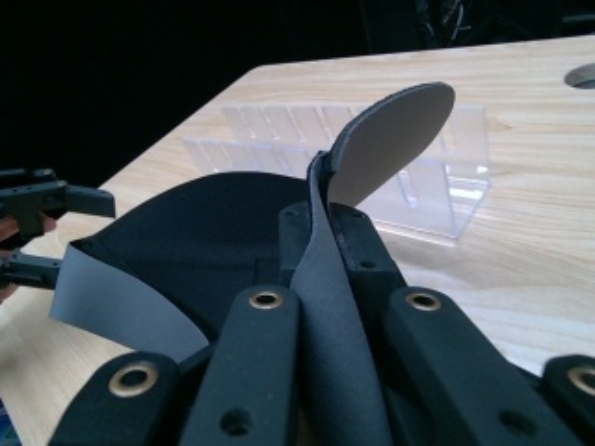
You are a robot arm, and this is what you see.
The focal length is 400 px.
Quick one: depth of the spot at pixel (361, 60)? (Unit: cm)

59.3 centimetres

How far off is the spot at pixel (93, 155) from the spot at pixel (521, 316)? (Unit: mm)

1082 millimetres

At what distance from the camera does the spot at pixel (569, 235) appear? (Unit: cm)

25.5 centimetres

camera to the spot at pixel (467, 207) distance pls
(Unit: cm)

29.9 centimetres

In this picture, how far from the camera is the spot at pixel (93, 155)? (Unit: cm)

104.5 centimetres

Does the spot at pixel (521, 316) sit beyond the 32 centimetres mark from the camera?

no

